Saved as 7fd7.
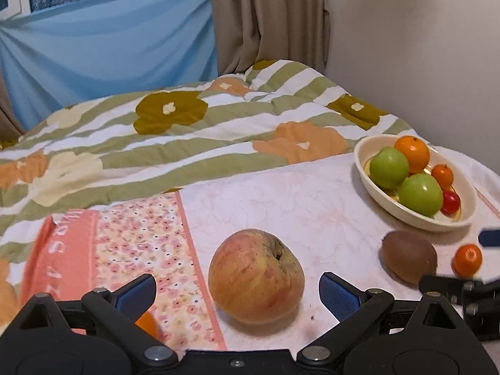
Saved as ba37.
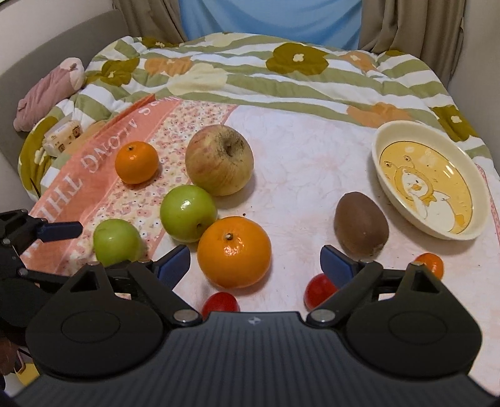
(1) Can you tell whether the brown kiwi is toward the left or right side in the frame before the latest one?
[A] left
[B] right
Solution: [B] right
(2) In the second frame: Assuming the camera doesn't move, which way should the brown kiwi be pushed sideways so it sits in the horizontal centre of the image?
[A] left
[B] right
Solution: [A] left
